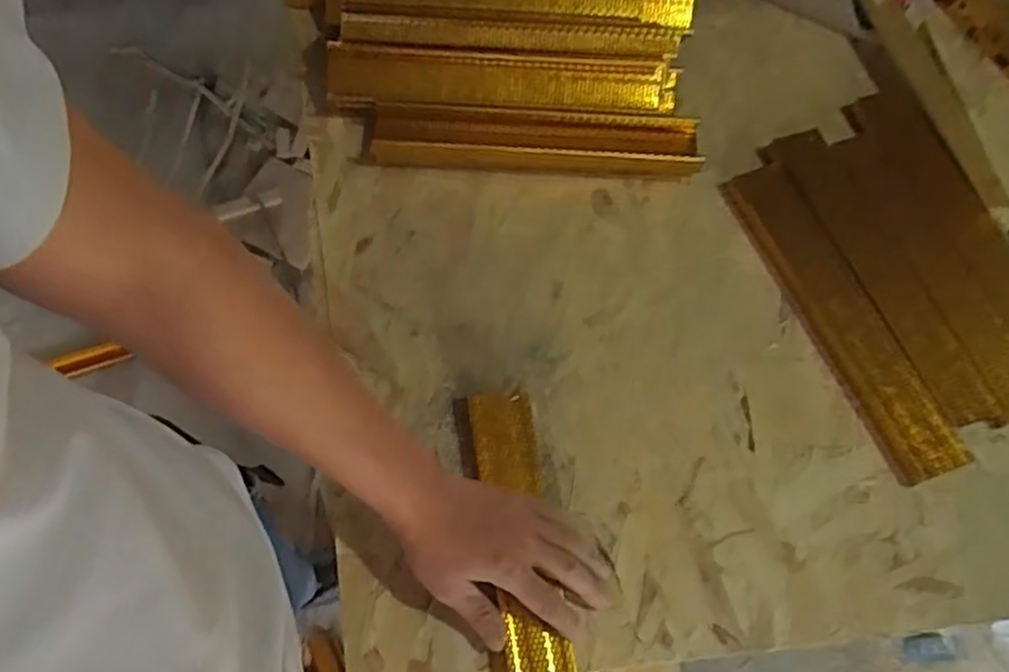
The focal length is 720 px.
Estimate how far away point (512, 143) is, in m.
0.636
